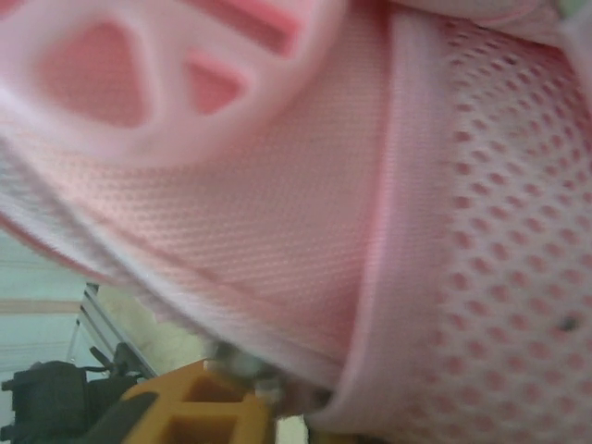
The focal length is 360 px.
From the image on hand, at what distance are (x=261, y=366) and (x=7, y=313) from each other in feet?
2.406

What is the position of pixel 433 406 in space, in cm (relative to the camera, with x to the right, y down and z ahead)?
(2.2, 3.0, 5.8)

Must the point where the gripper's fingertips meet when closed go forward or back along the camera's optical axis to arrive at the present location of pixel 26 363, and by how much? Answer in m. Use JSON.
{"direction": "forward", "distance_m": 0.547}

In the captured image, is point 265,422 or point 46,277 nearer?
point 265,422

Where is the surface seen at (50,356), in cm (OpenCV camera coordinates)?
(-46.1, 25.3, 66.5)

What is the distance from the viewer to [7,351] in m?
0.616

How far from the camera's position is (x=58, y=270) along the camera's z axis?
634mm

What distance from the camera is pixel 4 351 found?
61.2 cm

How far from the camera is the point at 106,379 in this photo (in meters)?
0.463

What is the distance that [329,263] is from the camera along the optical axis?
6.6 cm

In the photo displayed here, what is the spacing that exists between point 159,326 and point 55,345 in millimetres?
327

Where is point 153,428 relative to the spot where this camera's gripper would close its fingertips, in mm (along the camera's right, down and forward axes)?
(-23, -4, -39)

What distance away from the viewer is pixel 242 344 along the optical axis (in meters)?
0.060

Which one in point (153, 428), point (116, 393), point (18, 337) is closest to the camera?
point (153, 428)

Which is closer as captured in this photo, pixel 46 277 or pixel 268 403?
pixel 268 403

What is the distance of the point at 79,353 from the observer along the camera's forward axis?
0.665 metres

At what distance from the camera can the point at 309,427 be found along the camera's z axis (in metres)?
0.060

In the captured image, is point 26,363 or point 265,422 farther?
point 26,363

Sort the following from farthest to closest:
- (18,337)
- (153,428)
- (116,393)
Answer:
(18,337) > (116,393) > (153,428)

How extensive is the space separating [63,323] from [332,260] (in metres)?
0.769

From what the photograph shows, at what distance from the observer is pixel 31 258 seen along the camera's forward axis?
1.970 ft

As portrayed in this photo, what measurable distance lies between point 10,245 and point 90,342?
21.2 cm

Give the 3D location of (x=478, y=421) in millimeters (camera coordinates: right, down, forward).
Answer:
(28, 31, 55)

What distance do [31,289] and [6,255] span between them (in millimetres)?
74

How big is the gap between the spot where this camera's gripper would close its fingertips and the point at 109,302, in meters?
0.633
